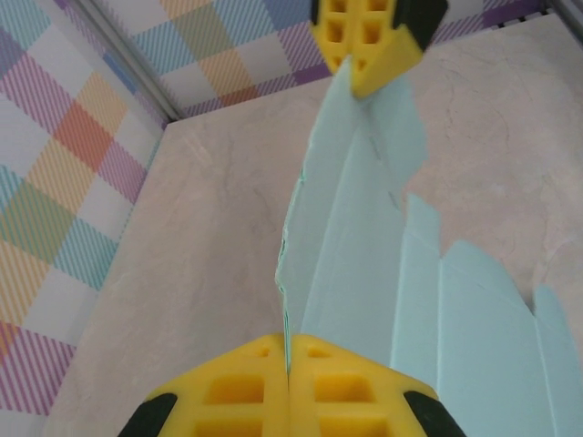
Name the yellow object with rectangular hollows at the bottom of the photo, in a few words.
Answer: A pair of gripper fingers
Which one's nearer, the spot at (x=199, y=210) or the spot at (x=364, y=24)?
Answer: spot at (x=364, y=24)
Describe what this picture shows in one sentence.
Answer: Yellow gripper fingers hold the edge of a pale blue-green, folded sheet that looks like cardboard, above a beige marbled surface with a colourful checked pattern around it.
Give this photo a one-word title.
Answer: Gripping
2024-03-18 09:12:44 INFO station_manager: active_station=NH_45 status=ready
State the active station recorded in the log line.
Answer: The active station is NH_45.
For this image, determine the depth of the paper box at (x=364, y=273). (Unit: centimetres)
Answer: 17.9
